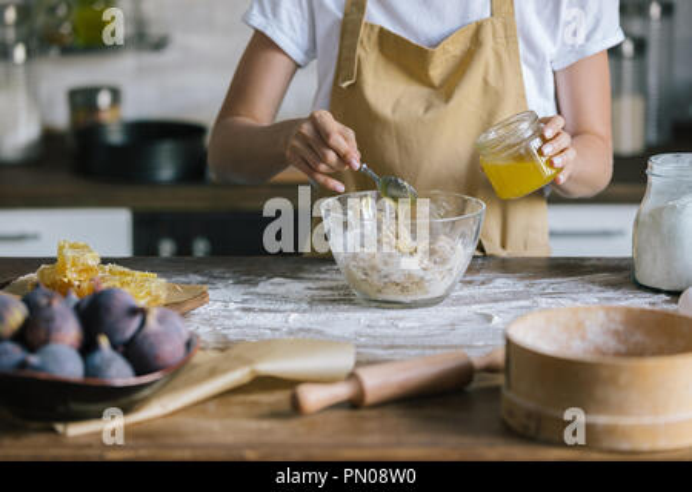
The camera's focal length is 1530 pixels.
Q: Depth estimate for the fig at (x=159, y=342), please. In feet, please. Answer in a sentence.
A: In camera coordinates, the fig at (x=159, y=342) has a depth of 4.5 ft.
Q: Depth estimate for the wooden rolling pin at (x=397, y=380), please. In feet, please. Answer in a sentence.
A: In camera coordinates, the wooden rolling pin at (x=397, y=380) has a depth of 4.7 ft.
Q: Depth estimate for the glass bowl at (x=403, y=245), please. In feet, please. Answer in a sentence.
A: In camera coordinates, the glass bowl at (x=403, y=245) has a depth of 5.7 ft.
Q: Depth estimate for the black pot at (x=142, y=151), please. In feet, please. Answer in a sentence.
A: In camera coordinates, the black pot at (x=142, y=151) has a depth of 9.2 ft.
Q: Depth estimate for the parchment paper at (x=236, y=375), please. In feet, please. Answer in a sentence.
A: In camera coordinates, the parchment paper at (x=236, y=375) has a depth of 4.7 ft.
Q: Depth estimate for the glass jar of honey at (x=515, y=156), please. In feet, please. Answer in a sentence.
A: In camera coordinates, the glass jar of honey at (x=515, y=156) has a depth of 6.1 ft.
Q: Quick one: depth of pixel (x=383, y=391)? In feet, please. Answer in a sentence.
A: From the viewpoint of this photo, pixel (x=383, y=391) is 4.7 ft away.
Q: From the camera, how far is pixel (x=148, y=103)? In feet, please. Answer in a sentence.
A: Pixel (x=148, y=103) sits 10.8 ft from the camera.
